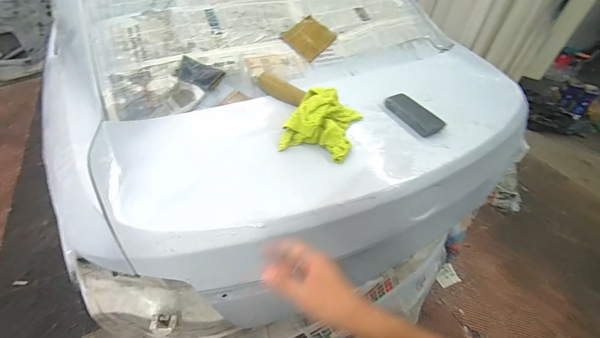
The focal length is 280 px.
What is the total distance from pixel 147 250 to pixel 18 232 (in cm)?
168.4

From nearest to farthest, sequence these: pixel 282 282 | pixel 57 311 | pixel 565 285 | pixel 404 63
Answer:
pixel 282 282, pixel 404 63, pixel 57 311, pixel 565 285

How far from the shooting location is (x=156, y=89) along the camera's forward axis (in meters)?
0.650

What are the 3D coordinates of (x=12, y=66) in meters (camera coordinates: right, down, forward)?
(-2.072, -0.741, 1.987)

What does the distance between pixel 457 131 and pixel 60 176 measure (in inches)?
34.24

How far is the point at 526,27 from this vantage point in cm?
213.9

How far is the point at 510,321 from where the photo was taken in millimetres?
1302

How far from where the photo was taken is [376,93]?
747 mm

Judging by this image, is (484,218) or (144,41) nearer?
(144,41)

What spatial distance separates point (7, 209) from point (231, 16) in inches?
78.00

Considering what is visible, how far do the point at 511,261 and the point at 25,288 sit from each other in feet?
8.150

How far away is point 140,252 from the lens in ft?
1.500

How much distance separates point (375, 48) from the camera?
0.839 m

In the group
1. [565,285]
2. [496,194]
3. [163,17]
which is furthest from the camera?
[565,285]

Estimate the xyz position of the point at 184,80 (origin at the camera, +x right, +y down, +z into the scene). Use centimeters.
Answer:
(-27.5, -21.2, 65.7)

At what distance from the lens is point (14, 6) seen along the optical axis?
1.823 meters

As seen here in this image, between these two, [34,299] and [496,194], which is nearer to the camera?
[496,194]

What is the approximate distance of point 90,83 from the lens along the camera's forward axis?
0.641 m

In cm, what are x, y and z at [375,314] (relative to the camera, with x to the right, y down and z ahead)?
(8.8, 17.0, 32.4)

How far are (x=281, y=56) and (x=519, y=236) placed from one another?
167.6 cm

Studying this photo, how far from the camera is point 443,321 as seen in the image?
4.323 feet

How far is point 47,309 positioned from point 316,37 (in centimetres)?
166.5

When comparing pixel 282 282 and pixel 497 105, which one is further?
pixel 497 105
